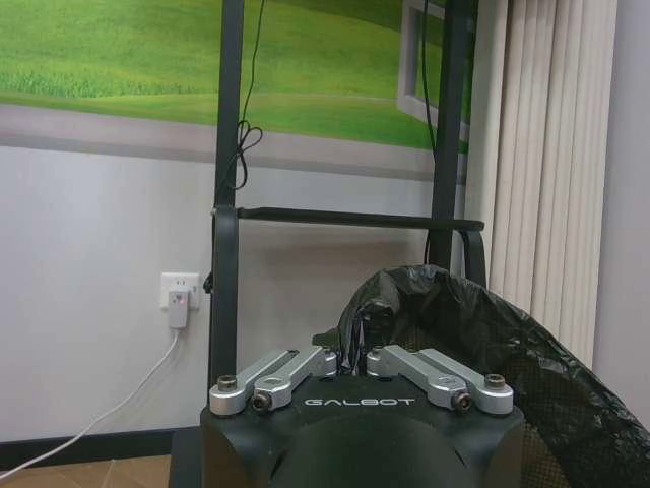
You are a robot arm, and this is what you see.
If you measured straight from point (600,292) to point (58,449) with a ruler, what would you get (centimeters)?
That's roughly 137.5 centimeters.

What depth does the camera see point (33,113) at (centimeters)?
Estimated at 81.8 centimeters.

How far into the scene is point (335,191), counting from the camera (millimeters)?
1003 millimeters from the camera.

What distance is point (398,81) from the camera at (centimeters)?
Around 102.3 centimeters.

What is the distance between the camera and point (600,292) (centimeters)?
Maybe 108.1 centimeters.

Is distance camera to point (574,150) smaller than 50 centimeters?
no

